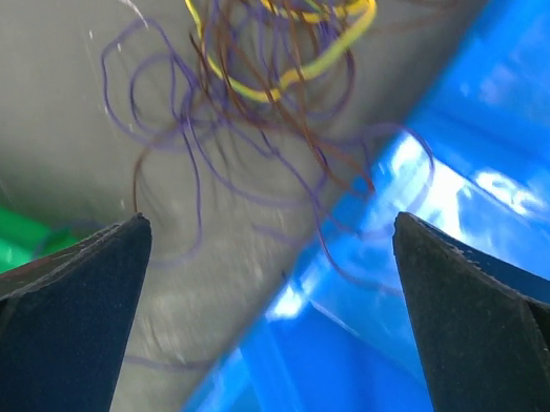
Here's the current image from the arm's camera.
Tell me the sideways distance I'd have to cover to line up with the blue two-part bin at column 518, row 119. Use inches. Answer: Right 3.8 inches
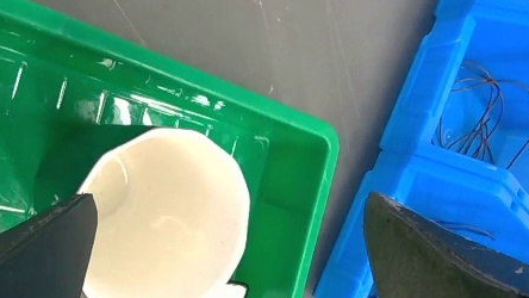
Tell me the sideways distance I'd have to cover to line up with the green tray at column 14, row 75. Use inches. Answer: Left 4.7 inches
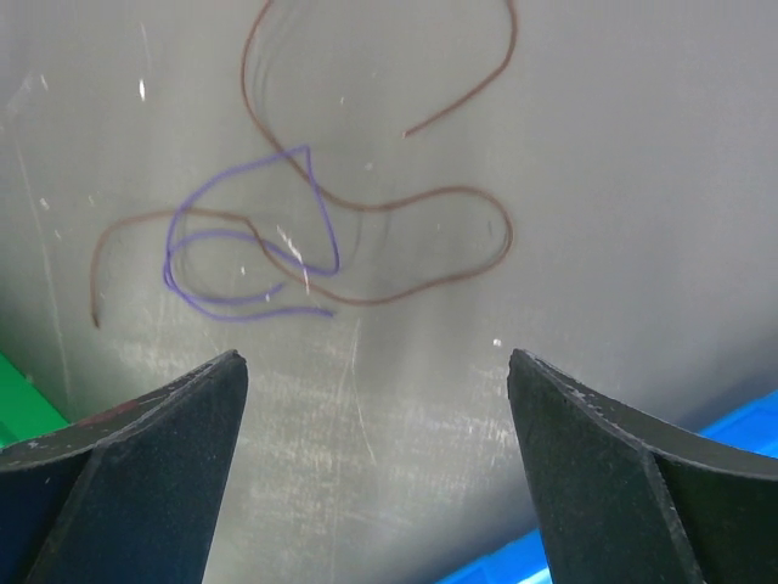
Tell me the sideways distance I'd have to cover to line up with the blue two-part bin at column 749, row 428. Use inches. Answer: Right 6.7 inches
